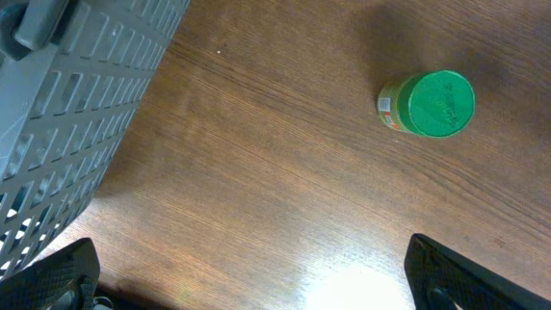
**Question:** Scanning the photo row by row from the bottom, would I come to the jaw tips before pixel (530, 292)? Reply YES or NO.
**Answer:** NO.

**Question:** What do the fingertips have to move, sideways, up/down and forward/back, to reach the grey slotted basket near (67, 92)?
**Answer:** 11.0 centimetres to the left, then 1.8 centimetres up, then 10.6 centimetres forward.

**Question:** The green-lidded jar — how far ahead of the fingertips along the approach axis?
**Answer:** 22.0 centimetres.

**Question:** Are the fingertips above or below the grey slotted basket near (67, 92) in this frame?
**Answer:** Below.

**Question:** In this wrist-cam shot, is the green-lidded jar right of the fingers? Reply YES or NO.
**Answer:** YES.

